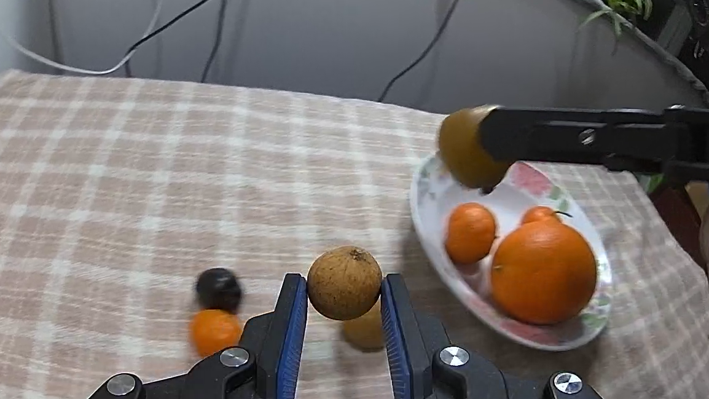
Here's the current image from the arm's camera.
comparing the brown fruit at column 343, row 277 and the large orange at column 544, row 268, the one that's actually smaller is the brown fruit.
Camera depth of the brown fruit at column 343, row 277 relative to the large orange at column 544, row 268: closer.
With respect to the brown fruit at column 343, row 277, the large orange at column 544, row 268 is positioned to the right in the frame.
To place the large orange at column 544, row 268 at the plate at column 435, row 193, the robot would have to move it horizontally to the left in the image.
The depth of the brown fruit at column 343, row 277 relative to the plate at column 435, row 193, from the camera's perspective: closer.
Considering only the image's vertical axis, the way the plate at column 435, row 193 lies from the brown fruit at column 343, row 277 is up.
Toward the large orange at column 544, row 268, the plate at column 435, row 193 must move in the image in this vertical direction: down.
